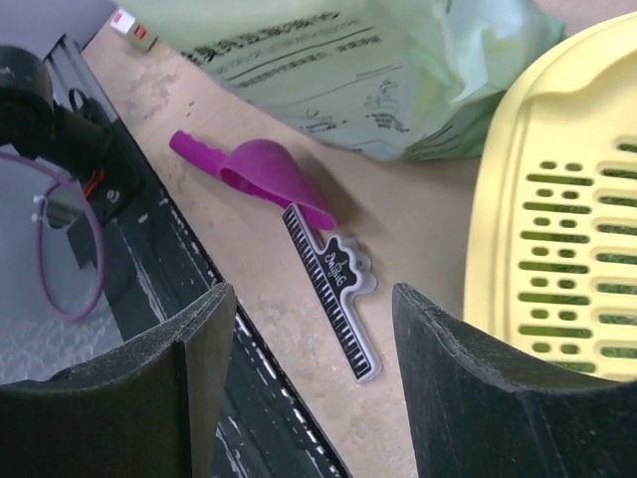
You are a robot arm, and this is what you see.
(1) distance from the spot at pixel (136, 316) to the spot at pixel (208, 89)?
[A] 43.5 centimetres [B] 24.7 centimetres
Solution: [B]
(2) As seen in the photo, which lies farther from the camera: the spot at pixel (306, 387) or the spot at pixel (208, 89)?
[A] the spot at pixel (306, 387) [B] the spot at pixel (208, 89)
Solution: [B]
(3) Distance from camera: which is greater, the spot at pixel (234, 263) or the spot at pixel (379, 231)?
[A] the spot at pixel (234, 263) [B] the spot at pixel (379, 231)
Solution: [A]
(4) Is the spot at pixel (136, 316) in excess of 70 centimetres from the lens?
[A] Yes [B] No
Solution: [B]
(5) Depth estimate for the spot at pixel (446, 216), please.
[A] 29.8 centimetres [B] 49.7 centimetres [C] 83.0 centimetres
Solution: [A]
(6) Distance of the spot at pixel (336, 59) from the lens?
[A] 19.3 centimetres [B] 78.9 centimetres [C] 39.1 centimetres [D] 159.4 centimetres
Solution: [A]
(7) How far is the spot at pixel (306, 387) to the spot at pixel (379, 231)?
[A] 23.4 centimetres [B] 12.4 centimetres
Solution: [B]
